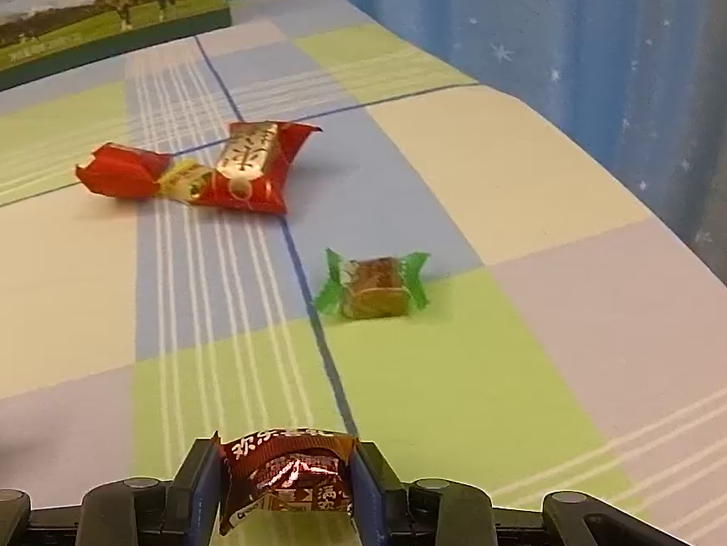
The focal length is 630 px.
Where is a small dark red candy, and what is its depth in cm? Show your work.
Location: (287, 473)
Edge pixels: (278, 429), (292, 510)
Apparent size = √((292 − 278)² + (510 − 429)²) = 82 px
Real size ≈ 1.9 cm
Depth = focal length × real size ÷ apparent size = 630 × 1.9 ÷ 82 = 14.6 cm
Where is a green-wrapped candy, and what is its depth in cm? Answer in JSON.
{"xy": [374, 285], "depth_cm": 23.4}
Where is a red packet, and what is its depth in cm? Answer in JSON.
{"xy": [120, 170], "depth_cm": 32.2}
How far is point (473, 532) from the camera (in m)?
0.080
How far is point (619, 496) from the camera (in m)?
0.165
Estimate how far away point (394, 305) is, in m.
0.236
